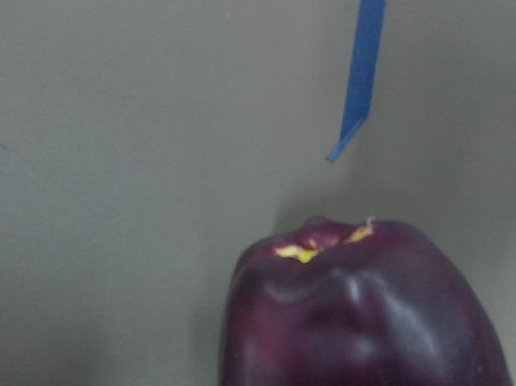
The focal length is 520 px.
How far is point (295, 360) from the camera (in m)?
0.145
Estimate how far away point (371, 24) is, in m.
0.192
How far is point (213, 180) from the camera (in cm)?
18.4
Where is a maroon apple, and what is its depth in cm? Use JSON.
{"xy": [365, 383], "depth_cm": 14.4}
